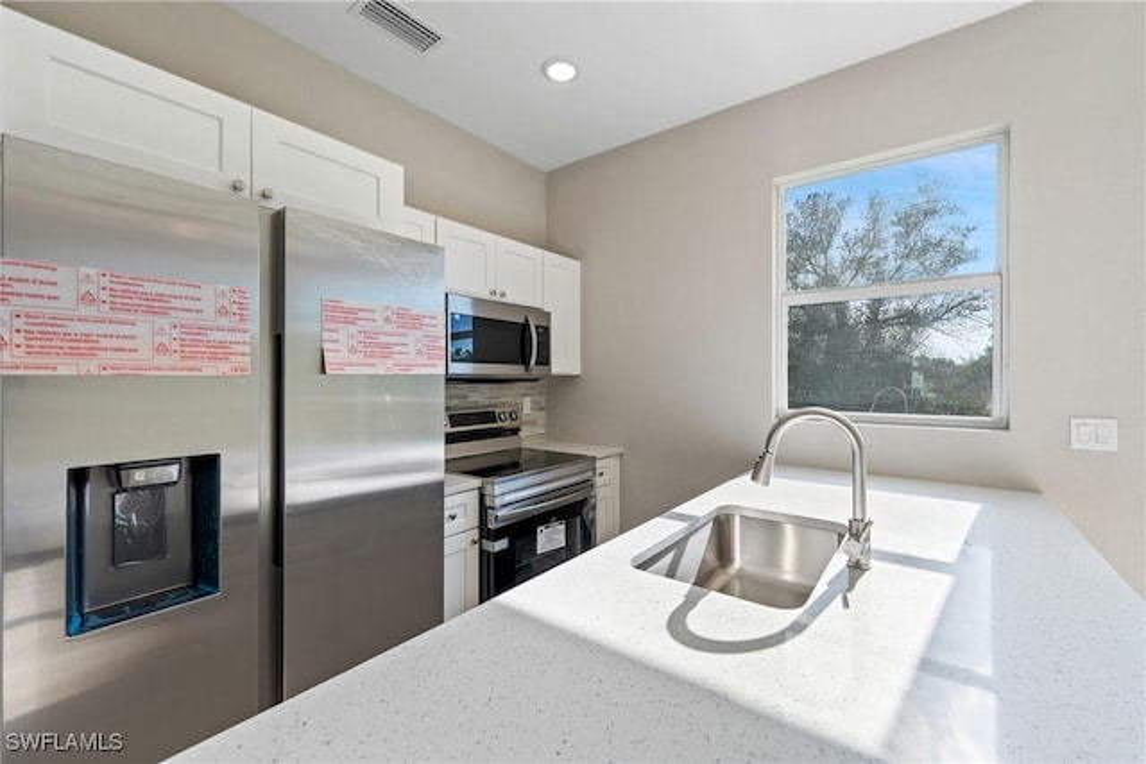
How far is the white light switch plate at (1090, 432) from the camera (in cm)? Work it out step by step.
Endpoints: (1069, 434), (1117, 434)
Real size ~ 16.5 cm
Size in pixels = 1117 - 1069 = 48 px
Focal length ~ 480 px
Distance from the camera = focal length * real size / size in pixels = 480 * 16.5 / 48 = 165.0 cm
